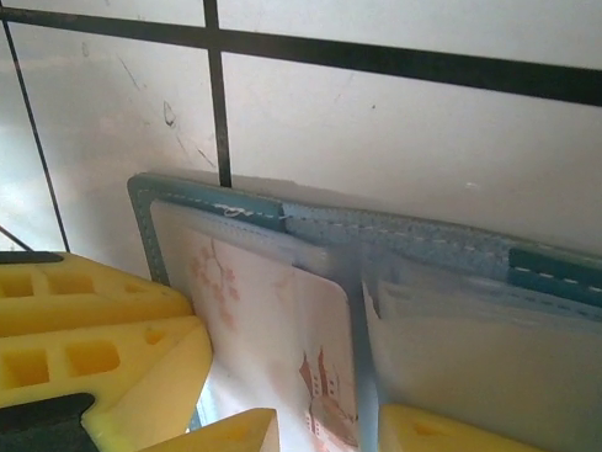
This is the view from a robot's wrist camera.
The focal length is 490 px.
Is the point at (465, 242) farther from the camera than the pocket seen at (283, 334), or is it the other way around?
the pocket seen at (283, 334)

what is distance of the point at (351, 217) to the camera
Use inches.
3.3 in

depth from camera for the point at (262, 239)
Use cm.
9.4 cm

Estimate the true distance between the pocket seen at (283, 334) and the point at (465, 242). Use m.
0.044 m

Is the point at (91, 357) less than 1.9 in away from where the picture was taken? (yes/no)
no

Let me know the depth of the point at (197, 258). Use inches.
4.5 in

